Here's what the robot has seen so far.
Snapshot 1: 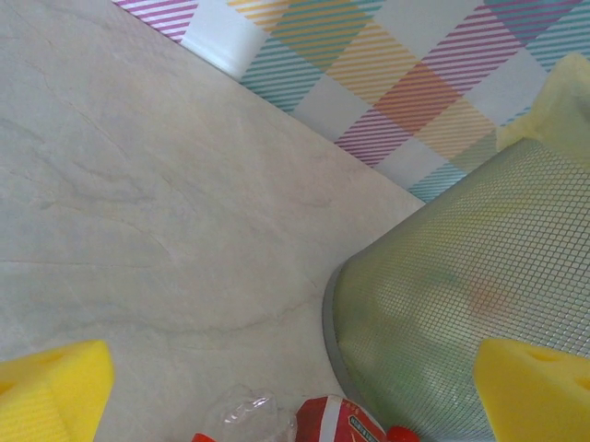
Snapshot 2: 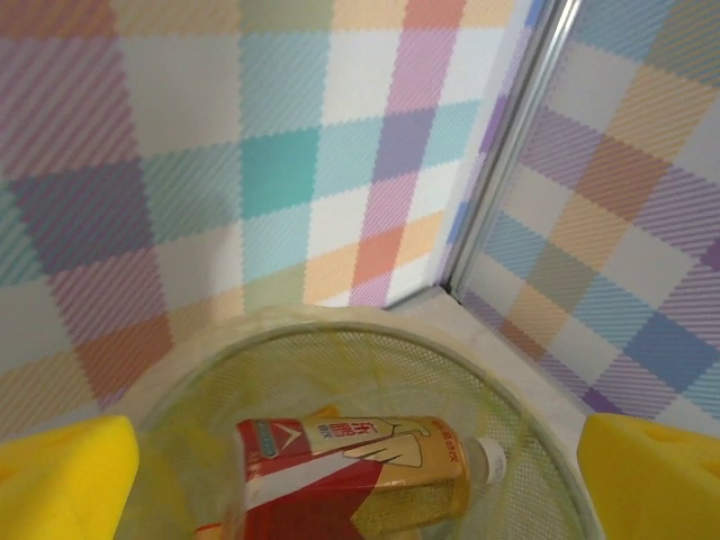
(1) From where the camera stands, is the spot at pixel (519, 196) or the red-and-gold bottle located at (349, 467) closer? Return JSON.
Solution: {"answer": "red-and-gold bottle located at (349, 467)"}
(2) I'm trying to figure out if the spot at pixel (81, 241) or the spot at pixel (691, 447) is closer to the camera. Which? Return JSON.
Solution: {"answer": "spot at pixel (691, 447)"}
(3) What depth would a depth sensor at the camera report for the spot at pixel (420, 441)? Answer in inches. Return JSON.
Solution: {"answer_in": 10.5}
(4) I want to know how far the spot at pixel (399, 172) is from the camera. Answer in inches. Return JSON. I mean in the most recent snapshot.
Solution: {"answer_in": 22.3}
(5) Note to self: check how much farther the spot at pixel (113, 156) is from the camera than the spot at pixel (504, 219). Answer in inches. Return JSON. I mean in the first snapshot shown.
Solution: {"answer_in": 2.8}
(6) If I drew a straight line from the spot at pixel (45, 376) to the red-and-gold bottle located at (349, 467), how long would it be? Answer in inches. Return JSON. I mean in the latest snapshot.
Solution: {"answer_in": 13.0}
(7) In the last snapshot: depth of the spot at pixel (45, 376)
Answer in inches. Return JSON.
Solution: {"answer_in": 16.0}
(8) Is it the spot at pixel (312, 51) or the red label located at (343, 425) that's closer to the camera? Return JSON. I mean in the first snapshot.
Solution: {"answer": "red label located at (343, 425)"}
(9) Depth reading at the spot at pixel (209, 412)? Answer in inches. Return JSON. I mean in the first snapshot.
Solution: {"answer_in": 10.7}
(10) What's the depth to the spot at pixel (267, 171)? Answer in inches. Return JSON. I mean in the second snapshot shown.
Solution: {"answer_in": 17.0}
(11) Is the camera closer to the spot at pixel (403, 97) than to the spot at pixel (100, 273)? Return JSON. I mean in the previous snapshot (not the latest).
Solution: {"answer": false}
